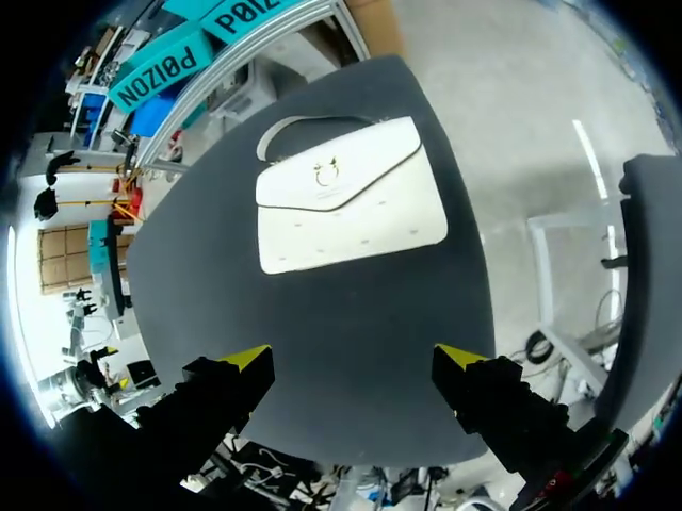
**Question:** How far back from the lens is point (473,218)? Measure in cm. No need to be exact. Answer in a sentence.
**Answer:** From the viewpoint of this photo, point (473,218) is 23 centimeters away.

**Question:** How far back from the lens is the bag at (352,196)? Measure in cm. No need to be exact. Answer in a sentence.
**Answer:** From the viewpoint of this photo, the bag at (352,196) is 20 centimeters away.

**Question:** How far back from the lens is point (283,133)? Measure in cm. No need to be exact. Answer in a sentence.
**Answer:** From the viewpoint of this photo, point (283,133) is 29 centimeters away.

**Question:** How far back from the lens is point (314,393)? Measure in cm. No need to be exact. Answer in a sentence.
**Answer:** From the viewpoint of this photo, point (314,393) is 32 centimeters away.

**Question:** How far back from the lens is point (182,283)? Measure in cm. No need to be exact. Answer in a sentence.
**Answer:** From the viewpoint of this photo, point (182,283) is 41 centimeters away.

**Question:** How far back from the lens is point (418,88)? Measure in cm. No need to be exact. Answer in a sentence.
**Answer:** From the viewpoint of this photo, point (418,88) is 22 centimeters away.

